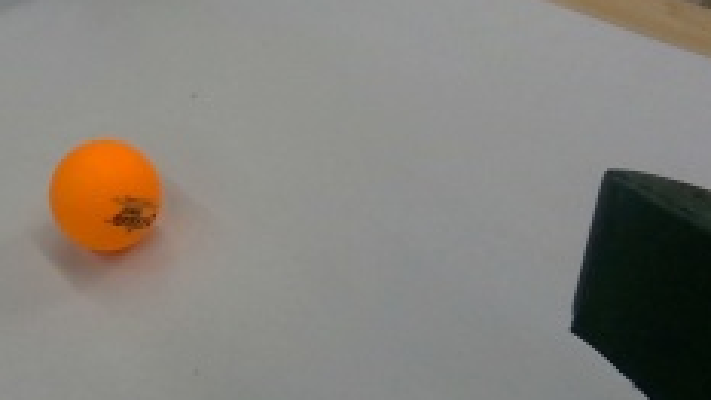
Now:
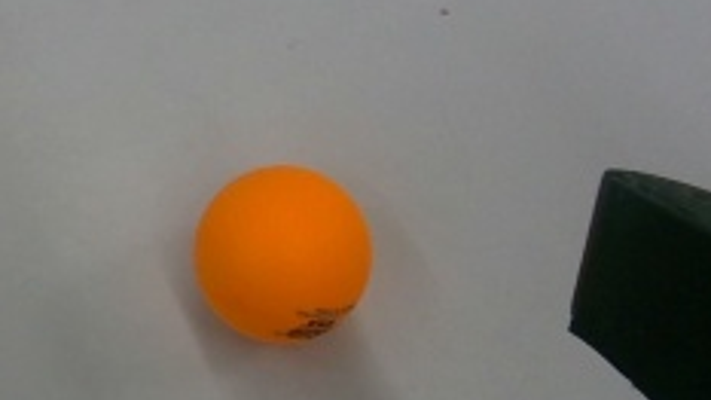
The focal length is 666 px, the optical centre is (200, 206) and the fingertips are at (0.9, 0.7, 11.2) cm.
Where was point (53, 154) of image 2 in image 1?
out of view
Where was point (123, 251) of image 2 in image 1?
[5, 241]
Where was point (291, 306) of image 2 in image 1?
[108, 196]
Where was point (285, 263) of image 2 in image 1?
[101, 175]
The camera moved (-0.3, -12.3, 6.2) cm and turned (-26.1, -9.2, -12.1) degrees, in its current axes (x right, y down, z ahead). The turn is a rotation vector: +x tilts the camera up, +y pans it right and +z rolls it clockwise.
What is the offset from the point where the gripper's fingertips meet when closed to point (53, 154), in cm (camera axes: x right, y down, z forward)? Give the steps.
Same point in image 1: out of view, so can't triangulate
Depth by eye ≈ 18.6 cm
Right of the camera = (x - centre x) × depth / focal length = (53 - 200) × 18.6 / 666 = -4.1 cm
Down from the camera = (y - centre y) × depth / focal length = (154 - 206) × 18.6 / 666 = -1.5 cm
Offset = (right, down, depth) - fingertips = (-4.1, -1.5, 18.6) - (0.9, 0.7, 11.2) = (-5.0, -2.2, 7.4) cm
Between the fingers? no
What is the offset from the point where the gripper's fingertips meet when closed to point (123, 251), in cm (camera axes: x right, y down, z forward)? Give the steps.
Same point in image 1: (5, 241)
Lens distortion: small
With the camera's turn undone = (5, 241) rotated by (26.1, 9.2, 12.1) degrees = (135, -107)
Parallax in y = -107 - 251 = -358 px
Pixels from centre = -107 - 206 = -313 px
Depth = (focal length × move down - pixels from centre × move ahead) / parallax = (666 × (-12.3) - (-313) × 6.2) / (-358) = (-8191.8 - (-1940.6)) / (-358) = -6251.2 / (-358) = 17.5 cm
Right of the camera = (x - centre x) × depth / focal length = (123 - 200) × 17.5 / 666 = -2.0 cm
Down from the camera = (y - centre y) × depth / focal length = (251 - 206) × 17.5 / 666 = 1.2 cm
Offset = (right, down, depth) - fingertips = (-2.0, 1.2, 17.5) - (0.9, 0.7, 11.2) = (-2.9, 0.5, 6.3) cm
Between the fingers? no
